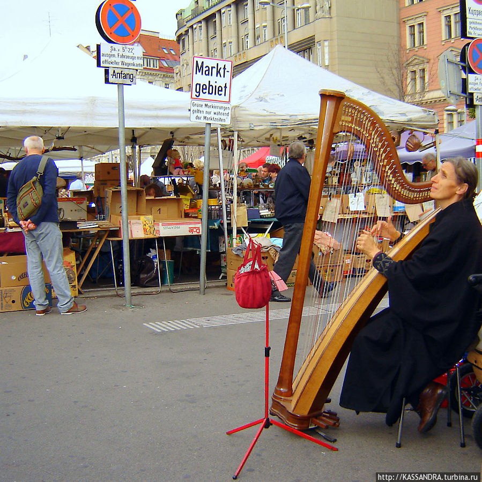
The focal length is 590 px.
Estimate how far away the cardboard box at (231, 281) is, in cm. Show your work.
Edge pixels: (232, 269), (229, 290)
Real size ≈ 30.7 cm
Size in the image = √((232 - 229)² + (290 - 269)²) = 21 px
Distance = focal length × real size / size in the image = 590 × 30.7 / 21 = 862.5 cm
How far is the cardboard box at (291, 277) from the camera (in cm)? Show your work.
Edge pixels: (292, 269), (289, 287)
Real size ≈ 25.6 cm
Size in the image = √((292 - 289)² + (287 - 269)²) = 18 px
Distance = focal length × real size / size in the image = 590 × 25.6 / 18 = 839.1 cm
